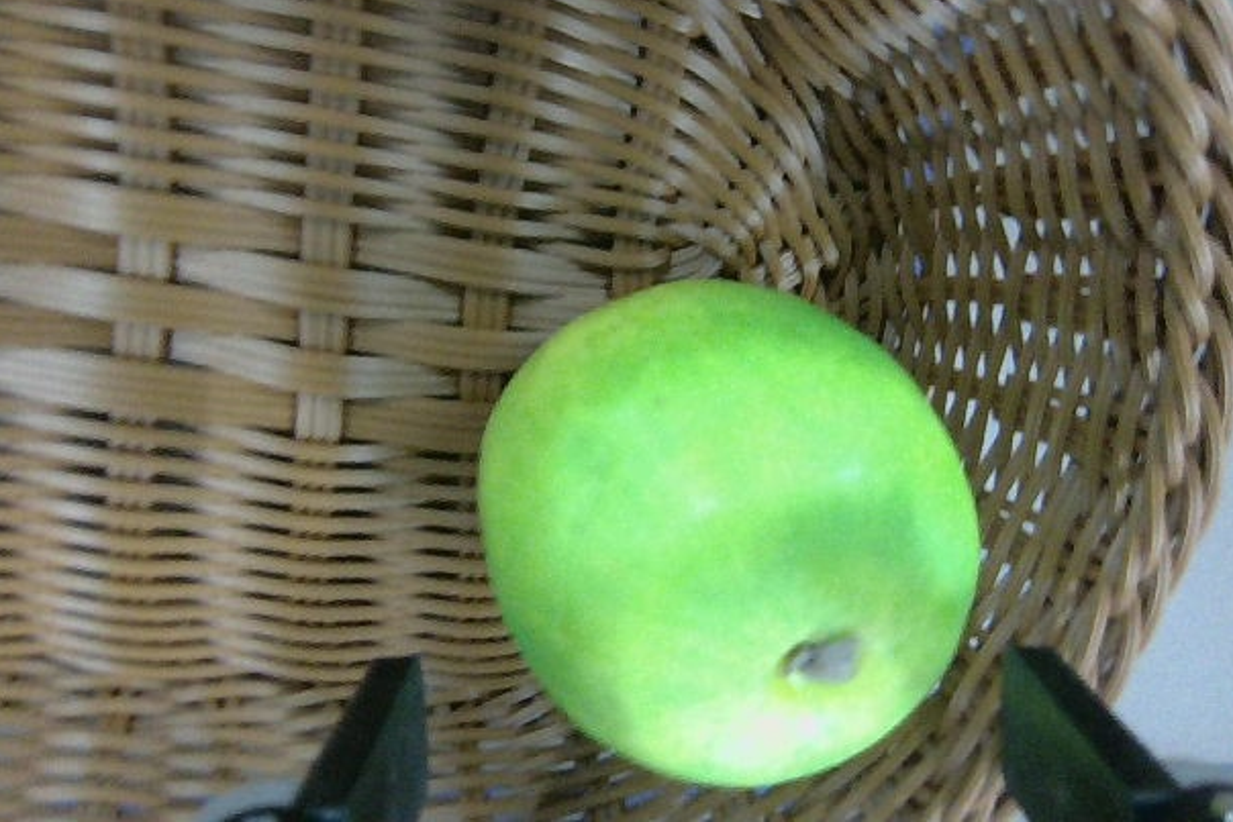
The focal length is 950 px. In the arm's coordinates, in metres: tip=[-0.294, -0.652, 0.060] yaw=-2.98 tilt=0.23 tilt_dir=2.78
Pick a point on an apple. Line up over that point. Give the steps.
Apple: at (729, 521)
Going straight down, the gripper lands at: (707, 676)
Gap right in the image ~ -0.001 m
Gap up in the image ~ 0.036 m
Image right, in the arm's axes = (cos(yaw), sin(yaw)) = (cos(-2.98), sin(-2.98)) = (-0.987, -0.161)
Image up, in the arm's axes = (-sin(yaw), cos(yaw)) = (0.161, -0.987)
Move = gap right * image right + gap up * image up = -0.001 * (-0.987, -0.161) + 0.036 * (0.161, -0.987) = (0.007, -0.035) m
Target = tip + move = (-0.294, -0.652) + (0.007, -0.035) = (-0.287, -0.687) m
Length of the move = sqrt(0.007**2 + (-0.035)**2) = 0.036 m
Lined up to begin with (within 0.02 m)? 0.036 >= 0.02, so no
